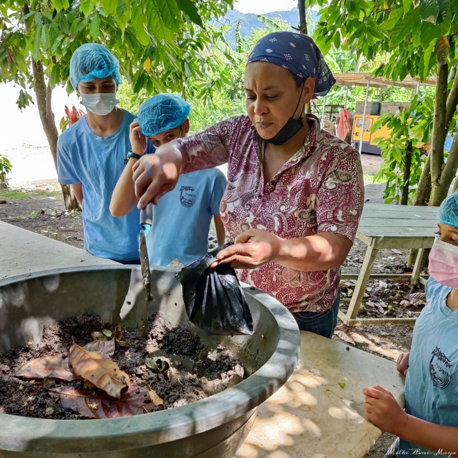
Q1. How wide is the woman wearing blue bandana from the gripper's point of view? (Unit: metres) Answer in JSON.
A1. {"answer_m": 0.5}

Q2. How wide is the child wearing blue hairnet located at (99,154) from the gripper's point of view? (Unit: metres) Answer in JSON.
A2. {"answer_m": 0.3}

Q3. what depth is the woman wearing blue bandana at
(Unit: metres) Answer in JSON.
A3. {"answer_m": 1.5}

